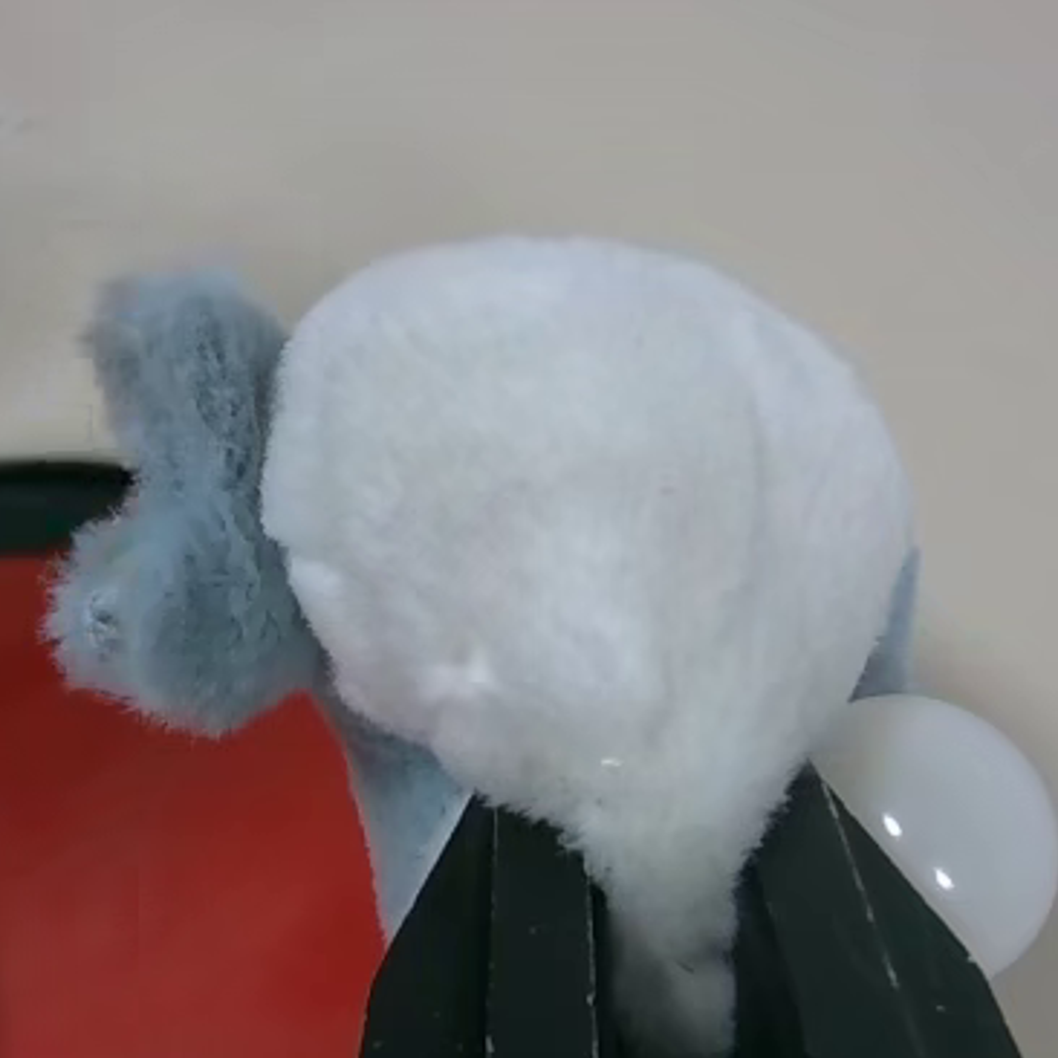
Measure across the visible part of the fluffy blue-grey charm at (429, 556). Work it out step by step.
Real span ≈ 5.5 cm
Edges: (118, 438), (839, 712)
Span in pixels = √((839 - 118)² + (712 - 438)²) = 771 px
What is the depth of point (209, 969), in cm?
14.7
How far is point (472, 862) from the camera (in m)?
0.07
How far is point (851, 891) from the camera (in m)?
0.07
